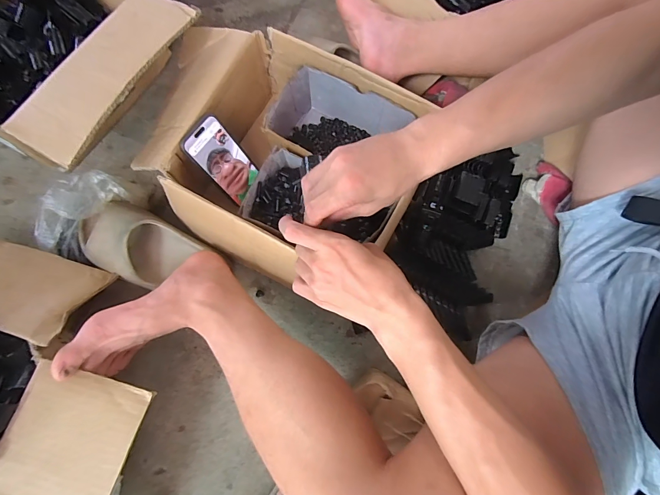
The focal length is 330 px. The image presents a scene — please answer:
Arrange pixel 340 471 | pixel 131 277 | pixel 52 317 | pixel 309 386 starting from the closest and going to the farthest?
pixel 340 471
pixel 309 386
pixel 52 317
pixel 131 277

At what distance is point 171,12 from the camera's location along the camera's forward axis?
0.50m

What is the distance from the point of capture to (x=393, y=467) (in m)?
0.30

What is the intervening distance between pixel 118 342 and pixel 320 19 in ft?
2.35

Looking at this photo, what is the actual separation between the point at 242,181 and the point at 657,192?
571 mm

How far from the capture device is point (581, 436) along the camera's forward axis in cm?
32.9

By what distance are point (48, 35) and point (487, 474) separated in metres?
0.88

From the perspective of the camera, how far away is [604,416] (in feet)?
1.11

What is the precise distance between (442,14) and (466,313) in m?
0.50

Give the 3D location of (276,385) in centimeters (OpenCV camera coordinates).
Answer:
(-5.6, 14.6, 35.4)

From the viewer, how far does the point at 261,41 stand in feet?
1.76

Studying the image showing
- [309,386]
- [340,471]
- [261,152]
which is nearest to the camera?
[340,471]

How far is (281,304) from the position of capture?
0.55m

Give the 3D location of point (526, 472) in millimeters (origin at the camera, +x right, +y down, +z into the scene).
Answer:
(143, 163, 243)

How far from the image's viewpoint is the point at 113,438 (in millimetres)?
370

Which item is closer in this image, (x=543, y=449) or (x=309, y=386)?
(x=543, y=449)

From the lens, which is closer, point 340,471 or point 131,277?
point 340,471

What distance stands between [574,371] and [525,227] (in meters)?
0.29

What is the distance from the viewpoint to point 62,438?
1.201ft

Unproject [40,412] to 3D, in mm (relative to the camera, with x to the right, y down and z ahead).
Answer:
(-321, 182, 370)

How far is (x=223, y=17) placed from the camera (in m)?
0.71

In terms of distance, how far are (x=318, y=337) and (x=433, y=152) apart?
33.8 cm

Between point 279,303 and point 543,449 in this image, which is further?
point 279,303
